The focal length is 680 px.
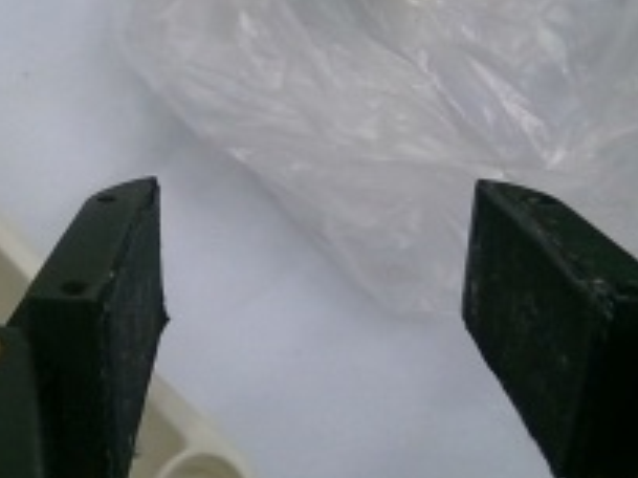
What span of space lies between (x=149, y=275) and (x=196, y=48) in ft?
0.440

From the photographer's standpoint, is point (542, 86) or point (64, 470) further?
point (542, 86)

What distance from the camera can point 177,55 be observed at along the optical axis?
21.2cm

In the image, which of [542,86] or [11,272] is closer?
[11,272]

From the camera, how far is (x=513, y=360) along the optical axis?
0.093 meters

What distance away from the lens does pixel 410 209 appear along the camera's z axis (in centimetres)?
21.7

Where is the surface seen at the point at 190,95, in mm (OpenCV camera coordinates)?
(-43, -47, 219)

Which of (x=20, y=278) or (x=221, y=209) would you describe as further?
(x=221, y=209)

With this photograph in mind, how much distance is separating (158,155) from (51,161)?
37 mm

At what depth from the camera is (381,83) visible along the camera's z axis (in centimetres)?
21.5

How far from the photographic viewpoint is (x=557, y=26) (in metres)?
0.338

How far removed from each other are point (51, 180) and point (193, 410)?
0.130 metres

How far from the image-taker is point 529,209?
0.096 meters

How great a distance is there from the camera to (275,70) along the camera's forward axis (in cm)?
20.7

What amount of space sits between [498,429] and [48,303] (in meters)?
0.195

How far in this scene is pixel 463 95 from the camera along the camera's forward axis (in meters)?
0.301

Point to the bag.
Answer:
[460,83]

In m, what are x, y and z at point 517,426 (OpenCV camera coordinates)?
(0.066, 0.063, 0.238)
